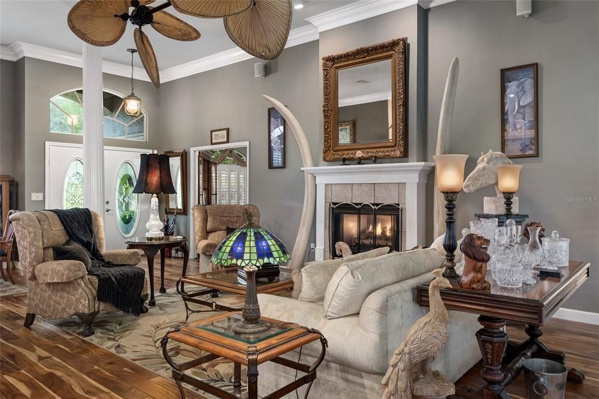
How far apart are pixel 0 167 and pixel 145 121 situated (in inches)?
95.2

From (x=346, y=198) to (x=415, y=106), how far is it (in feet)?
4.42

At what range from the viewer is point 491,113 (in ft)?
14.5

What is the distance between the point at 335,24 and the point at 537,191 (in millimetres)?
3052

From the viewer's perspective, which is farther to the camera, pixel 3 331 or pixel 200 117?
pixel 200 117

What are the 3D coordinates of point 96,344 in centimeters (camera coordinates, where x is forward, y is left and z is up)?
(331, 155, -110)

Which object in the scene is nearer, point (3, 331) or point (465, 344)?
point (465, 344)

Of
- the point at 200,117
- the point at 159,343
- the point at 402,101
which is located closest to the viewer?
the point at 159,343

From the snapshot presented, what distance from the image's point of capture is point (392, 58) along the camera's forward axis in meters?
4.93

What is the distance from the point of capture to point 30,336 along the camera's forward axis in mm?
3475

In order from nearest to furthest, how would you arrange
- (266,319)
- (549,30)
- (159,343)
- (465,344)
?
(266,319) < (465,344) < (159,343) < (549,30)

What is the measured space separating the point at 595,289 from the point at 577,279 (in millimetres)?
1578

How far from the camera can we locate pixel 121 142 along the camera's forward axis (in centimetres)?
770

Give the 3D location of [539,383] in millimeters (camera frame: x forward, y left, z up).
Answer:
(2258, -1247, -958)

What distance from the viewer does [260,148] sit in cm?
663

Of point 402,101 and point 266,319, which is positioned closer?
point 266,319

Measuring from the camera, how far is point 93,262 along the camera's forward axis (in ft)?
13.1

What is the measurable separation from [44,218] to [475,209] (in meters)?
4.18

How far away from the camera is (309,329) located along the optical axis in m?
1.97

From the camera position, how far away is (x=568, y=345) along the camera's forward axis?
3320 millimetres

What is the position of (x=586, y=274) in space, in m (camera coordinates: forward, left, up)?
(2.96, -1.96, -0.51)

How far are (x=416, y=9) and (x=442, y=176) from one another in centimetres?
305

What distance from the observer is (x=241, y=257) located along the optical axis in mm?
1870
